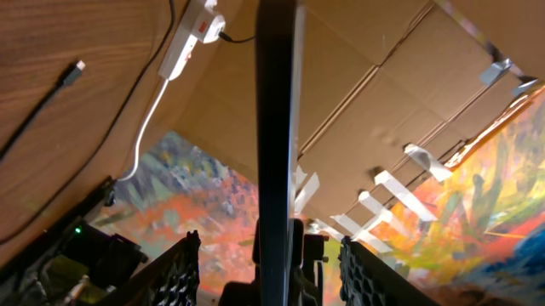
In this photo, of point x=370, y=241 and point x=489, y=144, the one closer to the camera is point x=489, y=144.
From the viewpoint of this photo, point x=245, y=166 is 41.2 inches away.
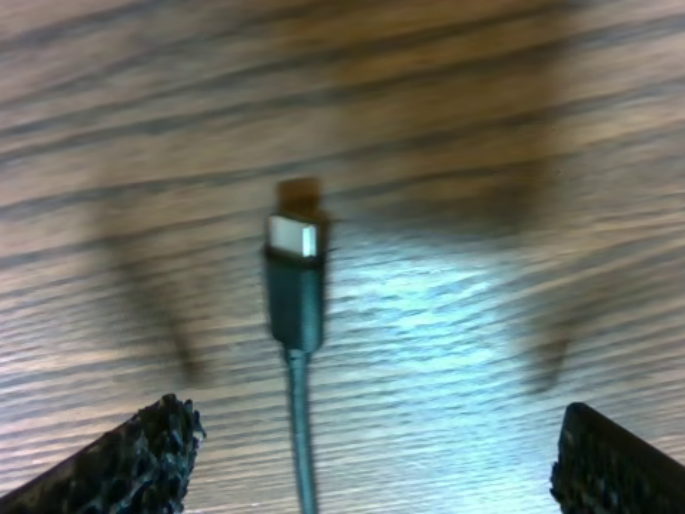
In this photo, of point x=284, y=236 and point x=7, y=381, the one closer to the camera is point x=284, y=236.
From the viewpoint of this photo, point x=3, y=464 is 5.0 inches away.
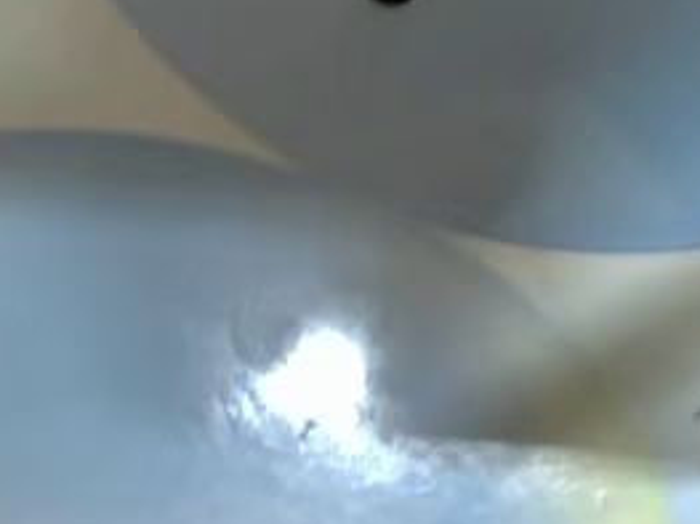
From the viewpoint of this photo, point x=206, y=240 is 2.5 inches away.
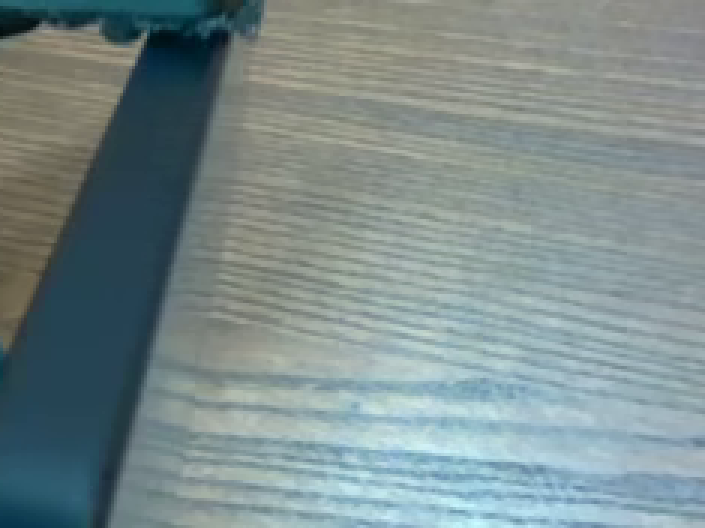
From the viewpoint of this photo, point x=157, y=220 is 3.2 inches away.
